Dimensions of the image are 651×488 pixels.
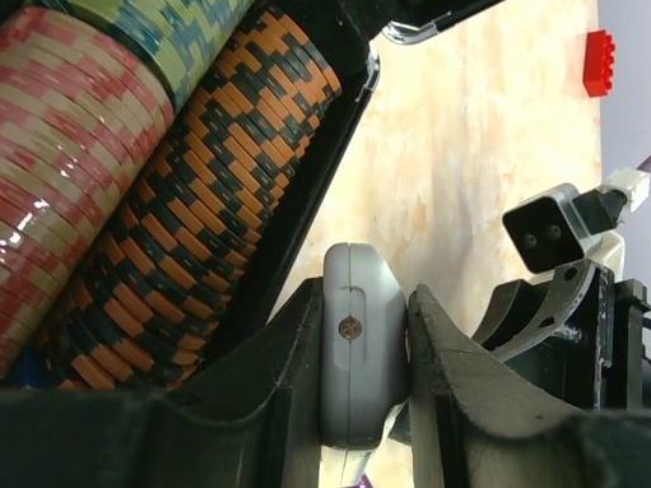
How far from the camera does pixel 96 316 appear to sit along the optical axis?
0.413 feet

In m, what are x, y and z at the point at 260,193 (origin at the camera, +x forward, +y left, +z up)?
(0.155, 0.018, 0.014)

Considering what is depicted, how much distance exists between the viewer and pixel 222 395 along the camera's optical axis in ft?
0.255

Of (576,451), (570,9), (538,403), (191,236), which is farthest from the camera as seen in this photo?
(570,9)

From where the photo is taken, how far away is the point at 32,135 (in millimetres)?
105

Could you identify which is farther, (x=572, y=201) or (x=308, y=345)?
(x=572, y=201)

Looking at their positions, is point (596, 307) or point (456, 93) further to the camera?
point (456, 93)

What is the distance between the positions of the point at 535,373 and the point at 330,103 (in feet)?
0.477

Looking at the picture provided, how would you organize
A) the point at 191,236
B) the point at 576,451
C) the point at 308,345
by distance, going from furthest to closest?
the point at 191,236, the point at 308,345, the point at 576,451

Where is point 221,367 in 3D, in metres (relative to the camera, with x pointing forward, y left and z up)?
(0.091, 0.017, -0.020)

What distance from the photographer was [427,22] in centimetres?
20.4

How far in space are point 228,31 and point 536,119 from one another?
372 millimetres

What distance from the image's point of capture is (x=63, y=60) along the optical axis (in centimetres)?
11.0

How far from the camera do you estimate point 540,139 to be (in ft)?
1.510

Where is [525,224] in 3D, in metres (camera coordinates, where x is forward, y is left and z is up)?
(0.310, -0.116, 0.011)

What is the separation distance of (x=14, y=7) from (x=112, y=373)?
82mm

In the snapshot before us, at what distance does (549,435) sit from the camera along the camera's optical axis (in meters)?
0.040

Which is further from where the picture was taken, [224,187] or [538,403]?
[224,187]

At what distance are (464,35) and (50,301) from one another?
1.011 feet

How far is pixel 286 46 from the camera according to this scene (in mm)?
164

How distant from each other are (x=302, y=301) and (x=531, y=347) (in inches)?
5.48

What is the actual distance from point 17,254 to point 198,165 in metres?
0.052

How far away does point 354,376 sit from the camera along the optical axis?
0.120m
